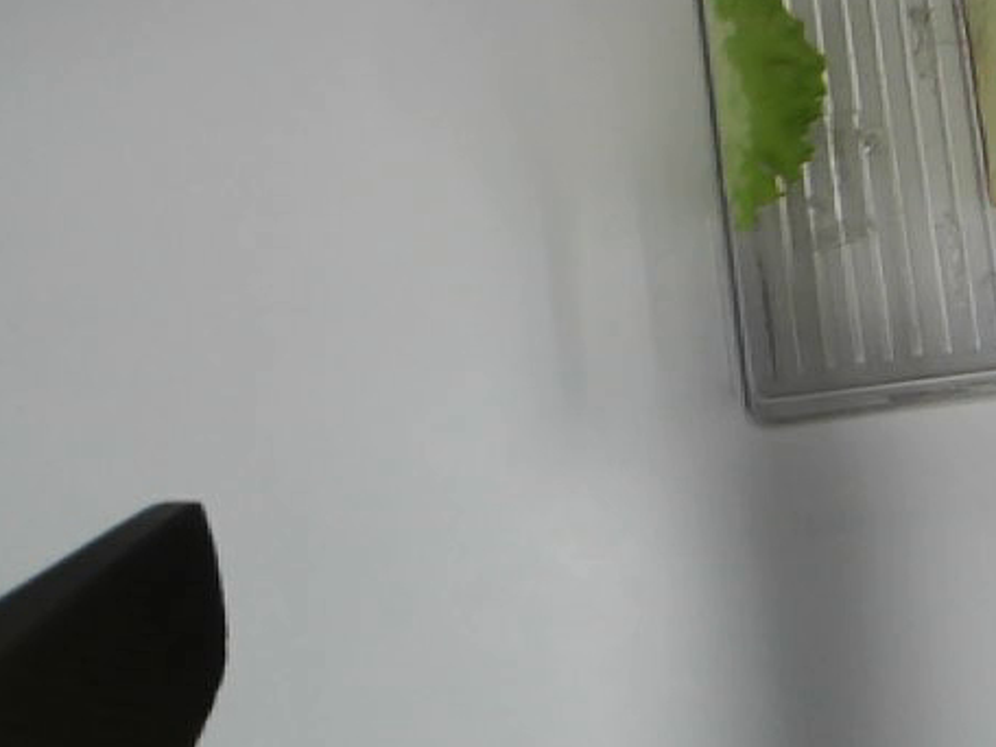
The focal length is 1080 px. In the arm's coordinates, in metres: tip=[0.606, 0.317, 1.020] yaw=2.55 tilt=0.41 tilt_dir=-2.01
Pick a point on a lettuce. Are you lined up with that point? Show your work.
Lettuce: pixel (767, 68)
Going straight down, the gripper lands at: (685, 402)
Gap right in the picture ≈ 0.029 m
Gap up in the picture ≈ 0.125 m
Picture right, in the arm's axes = (cos(yaw), sin(yaw)) = (cos(2.55), sin(2.55)) = (-0.830, 0.558)
Picture up, in the arm's axes = (-sin(yaw), cos(yaw)) = (-0.558, -0.830)
Move = gap right * picture right + gap up * picture up = 0.029 * (-0.830, 0.558) + 0.125 * (-0.558, -0.830) = (-0.094, -0.088) m
New position = tip + move = (0.606, 0.317) + (-0.094, -0.088) = (0.512, 0.229) m
Length of the move = sqrt((-0.094)^2 + (-0.088)^2) = 0.129 m
Lined up (within 0.02 m)? 0.129 >= 0.02, so no
